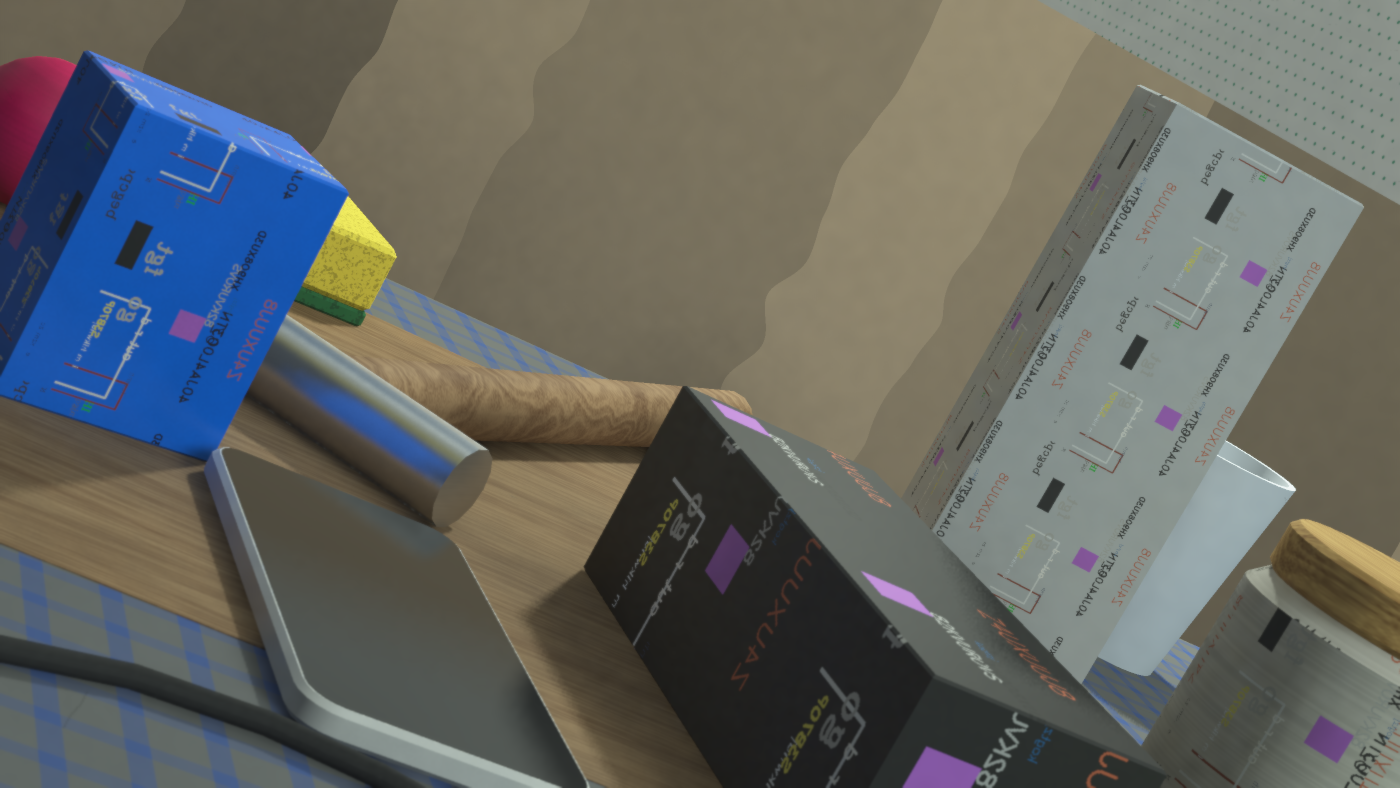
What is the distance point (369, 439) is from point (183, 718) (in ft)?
0.749

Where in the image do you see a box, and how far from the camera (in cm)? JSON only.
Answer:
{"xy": [153, 257], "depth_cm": 67.1}

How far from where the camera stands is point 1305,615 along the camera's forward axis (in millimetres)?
682

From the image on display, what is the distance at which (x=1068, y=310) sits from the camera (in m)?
0.856

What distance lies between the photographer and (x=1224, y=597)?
4.961 ft

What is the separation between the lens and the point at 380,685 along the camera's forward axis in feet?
1.931

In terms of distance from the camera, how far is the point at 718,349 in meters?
1.371

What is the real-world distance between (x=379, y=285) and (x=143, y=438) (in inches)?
10.27

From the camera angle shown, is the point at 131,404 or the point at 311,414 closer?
the point at 131,404

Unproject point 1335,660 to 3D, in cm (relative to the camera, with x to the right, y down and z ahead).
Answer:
(16.4, 6.9, 67.3)

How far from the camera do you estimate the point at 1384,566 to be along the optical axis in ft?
2.341

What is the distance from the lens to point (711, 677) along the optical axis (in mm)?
701

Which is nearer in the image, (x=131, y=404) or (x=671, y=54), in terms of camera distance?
(x=131, y=404)

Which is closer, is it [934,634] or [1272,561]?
[934,634]

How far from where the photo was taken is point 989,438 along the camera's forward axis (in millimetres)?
864

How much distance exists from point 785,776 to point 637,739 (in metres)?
0.047

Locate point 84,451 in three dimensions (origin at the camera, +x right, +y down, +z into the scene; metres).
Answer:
(-0.157, 0.015, 0.662)

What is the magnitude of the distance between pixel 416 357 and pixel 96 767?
1.530 ft
